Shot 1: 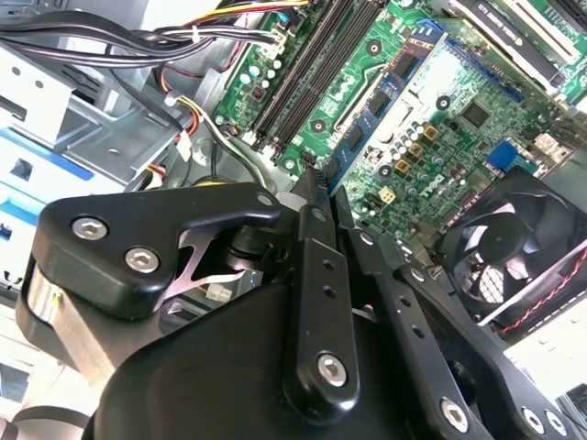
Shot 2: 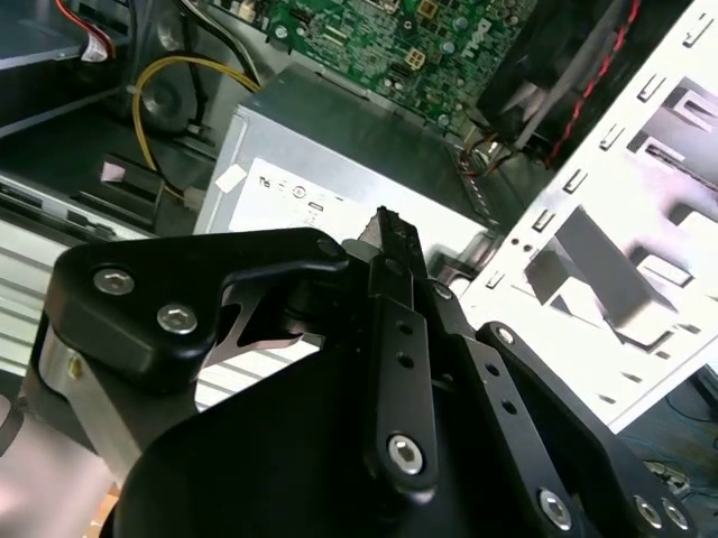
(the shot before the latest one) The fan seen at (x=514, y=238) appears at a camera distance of 24.4 cm.
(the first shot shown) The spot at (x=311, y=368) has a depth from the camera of 6.3 cm.
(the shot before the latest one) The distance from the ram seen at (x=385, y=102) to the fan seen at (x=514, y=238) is 15.7 cm.
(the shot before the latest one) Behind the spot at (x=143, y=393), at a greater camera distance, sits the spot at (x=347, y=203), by 9.7 cm.
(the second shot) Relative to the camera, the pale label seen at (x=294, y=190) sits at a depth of 21.6 cm.
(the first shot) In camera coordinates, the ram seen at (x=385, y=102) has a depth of 15.2 cm.
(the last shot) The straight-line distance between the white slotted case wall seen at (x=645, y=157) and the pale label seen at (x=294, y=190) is 27.5 cm.
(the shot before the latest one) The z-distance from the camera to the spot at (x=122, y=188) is 18.6 cm.
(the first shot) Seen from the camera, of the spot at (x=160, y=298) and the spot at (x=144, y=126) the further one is the spot at (x=144, y=126).
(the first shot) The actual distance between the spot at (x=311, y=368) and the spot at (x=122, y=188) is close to 15.8 cm.
